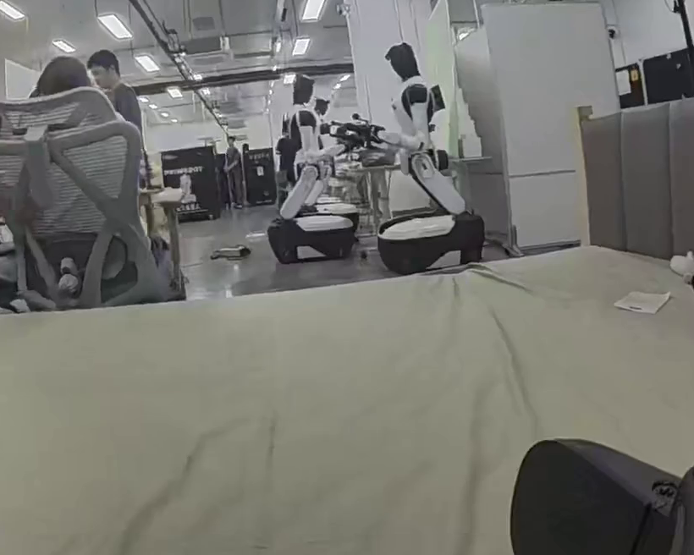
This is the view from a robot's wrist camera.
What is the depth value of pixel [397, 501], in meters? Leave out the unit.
0.38
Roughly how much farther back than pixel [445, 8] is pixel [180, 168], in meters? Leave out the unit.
2.95
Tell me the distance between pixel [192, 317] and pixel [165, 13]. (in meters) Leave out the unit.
7.22
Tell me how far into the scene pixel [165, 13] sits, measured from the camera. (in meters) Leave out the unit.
6.32
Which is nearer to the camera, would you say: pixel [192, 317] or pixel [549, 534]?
pixel [549, 534]
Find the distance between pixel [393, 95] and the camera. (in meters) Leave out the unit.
3.16
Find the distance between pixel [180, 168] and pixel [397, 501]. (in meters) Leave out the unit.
6.76
